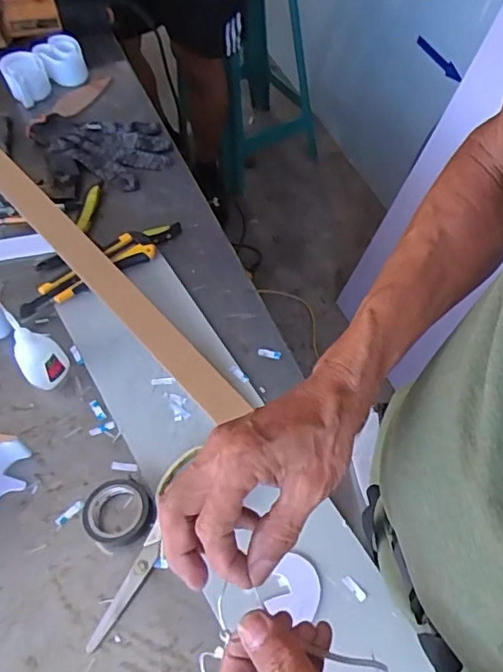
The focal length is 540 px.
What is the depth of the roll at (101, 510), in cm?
50.5
